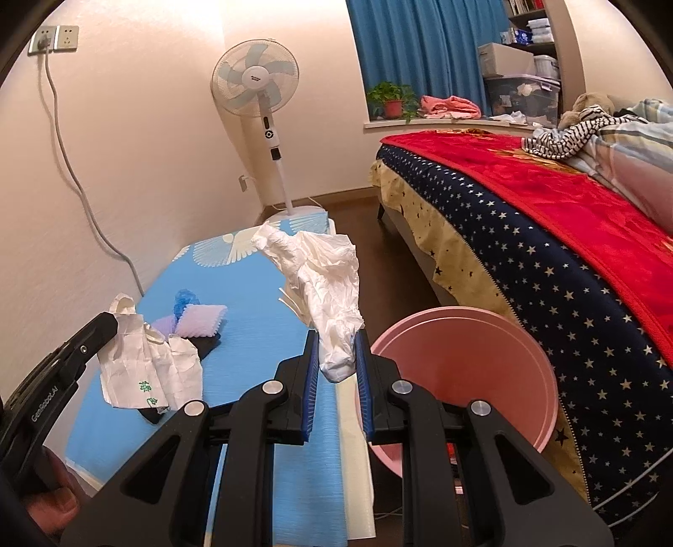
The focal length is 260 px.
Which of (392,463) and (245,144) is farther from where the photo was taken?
(245,144)

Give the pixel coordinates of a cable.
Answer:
(80,181)

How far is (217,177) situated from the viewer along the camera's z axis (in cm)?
100.0

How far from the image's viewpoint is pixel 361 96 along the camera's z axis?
1292 millimetres

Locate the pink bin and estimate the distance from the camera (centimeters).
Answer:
[459,375], 37.1 centimeters

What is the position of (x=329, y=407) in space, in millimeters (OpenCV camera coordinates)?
(-8, 135, 244)

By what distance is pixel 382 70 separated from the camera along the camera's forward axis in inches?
64.10

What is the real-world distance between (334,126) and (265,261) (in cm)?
123.8

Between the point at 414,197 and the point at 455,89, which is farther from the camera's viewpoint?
the point at 455,89

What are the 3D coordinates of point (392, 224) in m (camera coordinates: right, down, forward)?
(0.292, -0.273, 1.315)

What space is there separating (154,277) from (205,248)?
0.167 meters

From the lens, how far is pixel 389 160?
2.869 ft

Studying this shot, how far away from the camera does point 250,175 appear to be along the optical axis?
144.1 centimetres

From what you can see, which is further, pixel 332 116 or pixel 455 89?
pixel 455 89

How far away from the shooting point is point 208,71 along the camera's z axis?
0.854 metres

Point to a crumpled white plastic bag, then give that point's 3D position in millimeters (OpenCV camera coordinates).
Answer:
(324, 286), at (-6, 5, 136)

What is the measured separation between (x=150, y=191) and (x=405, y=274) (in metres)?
0.928

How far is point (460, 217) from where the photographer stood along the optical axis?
1.395 ft

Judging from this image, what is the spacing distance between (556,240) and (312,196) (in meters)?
1.543

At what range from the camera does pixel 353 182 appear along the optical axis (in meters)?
1.609
